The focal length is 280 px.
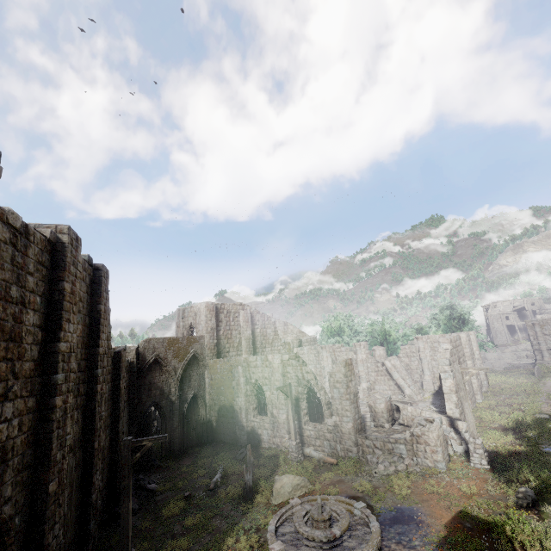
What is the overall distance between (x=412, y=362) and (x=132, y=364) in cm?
3004

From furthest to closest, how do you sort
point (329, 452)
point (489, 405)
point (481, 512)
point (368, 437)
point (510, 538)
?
point (489, 405) → point (329, 452) → point (368, 437) → point (481, 512) → point (510, 538)

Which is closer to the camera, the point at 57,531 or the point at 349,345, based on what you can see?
the point at 57,531

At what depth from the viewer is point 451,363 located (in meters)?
20.7

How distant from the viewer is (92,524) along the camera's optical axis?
11.2 m

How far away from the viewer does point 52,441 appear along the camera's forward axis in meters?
8.21

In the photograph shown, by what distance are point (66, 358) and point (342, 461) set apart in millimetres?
14467

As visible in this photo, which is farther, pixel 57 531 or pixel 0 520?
pixel 57 531

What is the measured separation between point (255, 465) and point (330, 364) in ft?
59.5

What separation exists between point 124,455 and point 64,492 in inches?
70.2

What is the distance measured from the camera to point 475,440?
13977 millimetres

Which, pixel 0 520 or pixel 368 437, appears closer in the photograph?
pixel 0 520

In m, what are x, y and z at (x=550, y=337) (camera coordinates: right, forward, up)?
(35.26, 35.31, -8.00)

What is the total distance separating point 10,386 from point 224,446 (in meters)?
21.0

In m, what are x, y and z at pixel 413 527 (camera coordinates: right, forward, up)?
(5.12, 10.21, -9.33)

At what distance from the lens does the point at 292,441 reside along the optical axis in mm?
17953

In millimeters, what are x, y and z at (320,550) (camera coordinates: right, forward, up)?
(1524, 9289, -9275)

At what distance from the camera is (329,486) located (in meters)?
13.7

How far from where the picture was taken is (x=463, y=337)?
25.5 metres

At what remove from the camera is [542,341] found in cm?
3575

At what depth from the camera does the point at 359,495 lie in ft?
41.6

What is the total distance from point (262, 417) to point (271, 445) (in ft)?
6.91

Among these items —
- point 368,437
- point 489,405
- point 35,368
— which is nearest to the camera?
point 35,368
